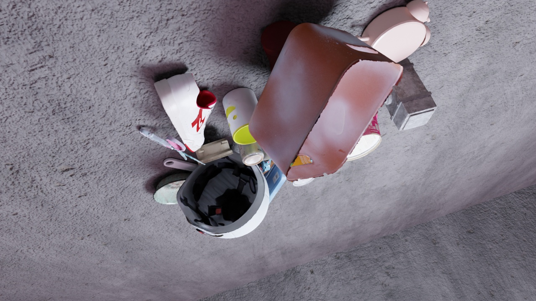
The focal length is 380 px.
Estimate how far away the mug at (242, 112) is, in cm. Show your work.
Edges: (236, 88), (251, 143)
Physical size parallel to the image plane ≈ 13.2 cm
Apparent size = √((251 − 236)² + (143 − 88)²) = 57 px
Depth = focal length × physical size / apparent size = 380 × 13.2 / 57 = 88.0 cm
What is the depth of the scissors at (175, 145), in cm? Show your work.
Edges: (141, 126), (204, 164)
Physical size parallel to the image plane ≈ 17.3 cm
Apparent size = √((204 − 141)² + (164 − 126)²) = 74 px
Depth = focal length × physical size / apparent size = 380 × 17.3 / 74 = 88.8 cm
